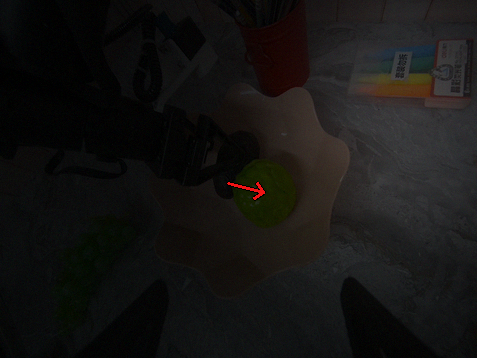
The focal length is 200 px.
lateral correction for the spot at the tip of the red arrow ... right
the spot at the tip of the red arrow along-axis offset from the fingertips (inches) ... 4.8
